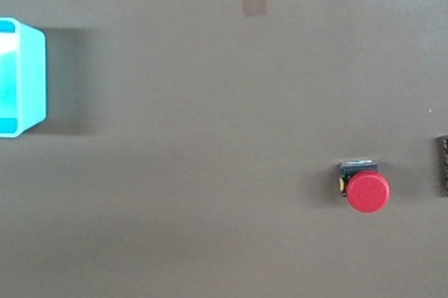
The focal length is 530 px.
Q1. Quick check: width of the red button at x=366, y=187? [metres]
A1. 0.038 metres

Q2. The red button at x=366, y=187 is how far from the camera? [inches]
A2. 19.0 inches

